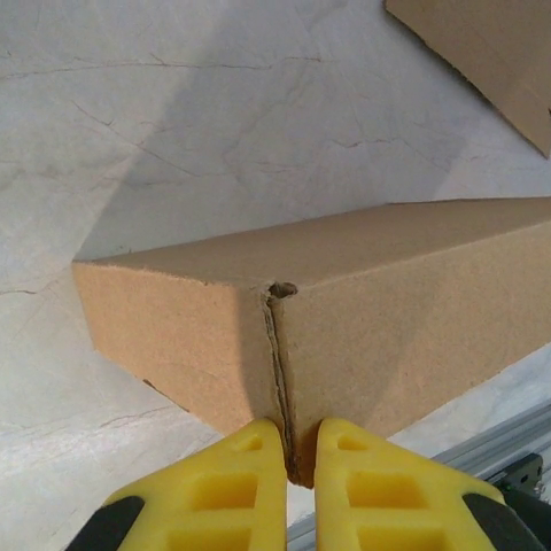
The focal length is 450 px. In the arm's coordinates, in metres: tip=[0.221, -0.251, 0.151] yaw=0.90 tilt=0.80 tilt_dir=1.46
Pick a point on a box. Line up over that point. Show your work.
Box: at (363, 316)
Where the gripper would land: (208, 401)
Error right in the image ≈ 0.015 m
Error up in the image ≈ 0.026 m
Image right, in the arm's axes = (cos(yaw), sin(yaw)) = (cos(0.90), sin(0.90)) = (0.622, 0.783)
Image up, in the arm's axes = (-sin(yaw), cos(yaw)) = (-0.783, 0.622)
Move = error right × image right + error up × image up = 0.015 × (0.622, 0.783) + 0.026 × (-0.783, 0.622) = (-0.011, 0.028) m
New position = tip + move = (0.221, -0.251) + (-0.011, 0.028) = (0.210, -0.223) m
Length of the move = √((-0.011)² + 0.028²) = 0.030 m
Already lined up (within 0.02 m)? 0.030 ≥ 0.02, so no
